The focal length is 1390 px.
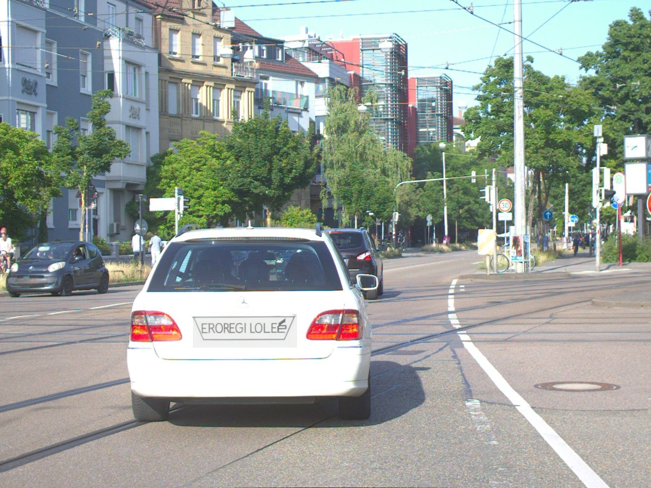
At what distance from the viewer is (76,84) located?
217 ft

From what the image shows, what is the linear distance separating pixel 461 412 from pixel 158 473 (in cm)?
337

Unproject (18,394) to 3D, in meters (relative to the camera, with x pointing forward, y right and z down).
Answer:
(12.68, -2.79, 1.36)

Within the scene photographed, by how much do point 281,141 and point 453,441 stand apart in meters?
56.2

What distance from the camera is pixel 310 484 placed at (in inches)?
322

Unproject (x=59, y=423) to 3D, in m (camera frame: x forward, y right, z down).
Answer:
(10.68, -2.04, 1.36)

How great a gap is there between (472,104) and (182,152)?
1627 cm

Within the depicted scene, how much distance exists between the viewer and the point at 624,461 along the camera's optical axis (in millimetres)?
8974

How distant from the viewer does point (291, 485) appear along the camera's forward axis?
26.6ft

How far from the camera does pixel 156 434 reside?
1007 centimetres

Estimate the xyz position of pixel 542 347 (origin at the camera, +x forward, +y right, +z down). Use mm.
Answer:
(17183, 2683, 1274)

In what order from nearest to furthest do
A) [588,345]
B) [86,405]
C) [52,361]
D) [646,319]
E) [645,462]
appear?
[645,462] < [86,405] < [52,361] < [588,345] < [646,319]

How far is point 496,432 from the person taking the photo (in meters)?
10.0

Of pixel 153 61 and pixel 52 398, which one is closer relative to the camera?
pixel 52 398

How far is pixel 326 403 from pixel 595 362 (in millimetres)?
6547

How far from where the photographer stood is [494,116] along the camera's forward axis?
231ft

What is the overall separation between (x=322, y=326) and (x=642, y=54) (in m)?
68.5

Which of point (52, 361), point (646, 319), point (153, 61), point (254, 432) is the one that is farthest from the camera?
point (153, 61)

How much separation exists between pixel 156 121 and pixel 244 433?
65.1 meters

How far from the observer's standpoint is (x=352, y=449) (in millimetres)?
9339

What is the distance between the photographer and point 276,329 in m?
9.23

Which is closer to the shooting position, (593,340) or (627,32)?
(593,340)

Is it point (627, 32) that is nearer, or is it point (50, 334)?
point (50, 334)
